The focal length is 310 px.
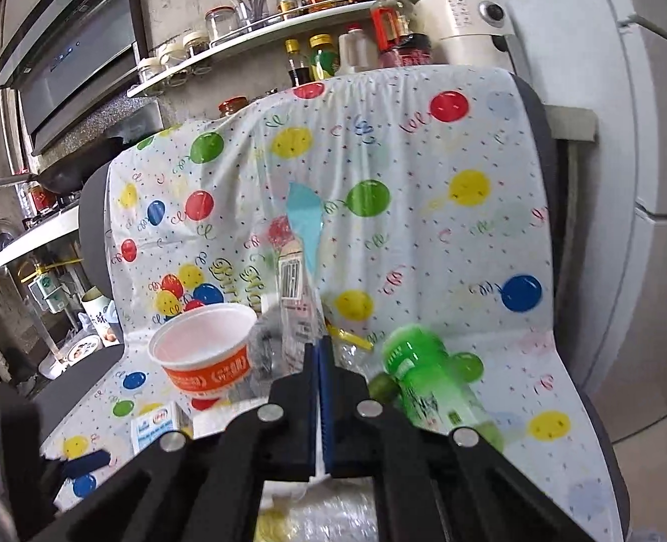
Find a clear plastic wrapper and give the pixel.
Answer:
(300,259)

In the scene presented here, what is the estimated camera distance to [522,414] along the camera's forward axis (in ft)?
0.789

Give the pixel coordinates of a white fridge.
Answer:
[652,139]

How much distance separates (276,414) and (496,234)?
32.2 cm

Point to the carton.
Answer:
[158,427]

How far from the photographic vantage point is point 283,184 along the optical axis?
362 mm

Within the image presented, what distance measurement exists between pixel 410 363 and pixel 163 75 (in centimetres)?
91.1

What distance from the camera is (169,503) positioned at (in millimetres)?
43

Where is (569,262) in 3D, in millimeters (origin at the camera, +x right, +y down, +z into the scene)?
(428, -18, 438)

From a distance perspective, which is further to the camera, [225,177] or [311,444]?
[225,177]

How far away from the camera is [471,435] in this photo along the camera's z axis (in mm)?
66

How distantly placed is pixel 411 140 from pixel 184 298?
38.0 cm

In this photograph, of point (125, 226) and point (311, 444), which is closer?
point (311, 444)

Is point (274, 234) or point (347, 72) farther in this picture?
point (347, 72)

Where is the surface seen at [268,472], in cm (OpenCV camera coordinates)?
(-1.6, 5.1, 6.5)

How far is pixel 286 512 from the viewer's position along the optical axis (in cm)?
19.8

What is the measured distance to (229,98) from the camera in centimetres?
76.6

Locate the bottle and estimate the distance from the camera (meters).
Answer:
(433, 380), 0.248 meters

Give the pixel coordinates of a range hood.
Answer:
(73, 55)

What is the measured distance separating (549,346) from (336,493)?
0.290m

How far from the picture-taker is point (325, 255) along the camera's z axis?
371mm

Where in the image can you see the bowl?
(208,349)

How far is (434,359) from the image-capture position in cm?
27.1
